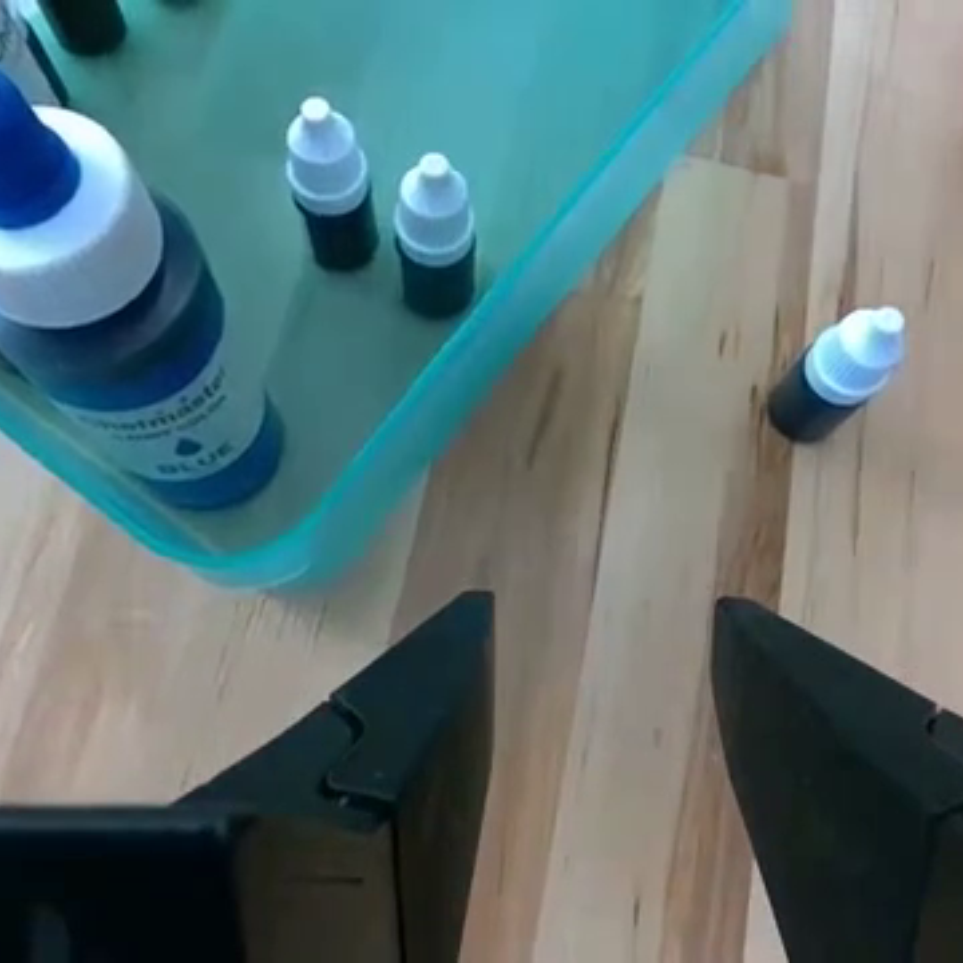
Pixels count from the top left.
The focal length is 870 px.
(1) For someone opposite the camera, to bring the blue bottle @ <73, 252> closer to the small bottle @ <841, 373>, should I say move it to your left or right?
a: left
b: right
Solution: a
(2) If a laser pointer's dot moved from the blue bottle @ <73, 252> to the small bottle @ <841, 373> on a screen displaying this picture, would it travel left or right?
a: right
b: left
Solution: a
